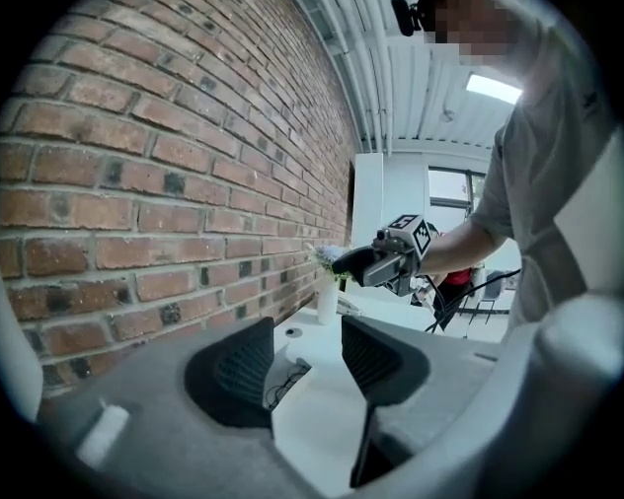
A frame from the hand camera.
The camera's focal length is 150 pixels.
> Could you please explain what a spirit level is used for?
A spirit level is used to check whether a surface is perfectly horizontal or vertical.
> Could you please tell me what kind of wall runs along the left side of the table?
A brick wall runs along the left side of the table.
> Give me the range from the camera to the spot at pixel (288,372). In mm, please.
Roughly 296 mm from the viewpoint.
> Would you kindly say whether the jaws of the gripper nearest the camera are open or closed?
The jaws are open, with a gap between them.
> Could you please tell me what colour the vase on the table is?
The vase is white.
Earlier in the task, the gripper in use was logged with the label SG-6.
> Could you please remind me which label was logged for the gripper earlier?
The gripper was logged with the label SG-6.
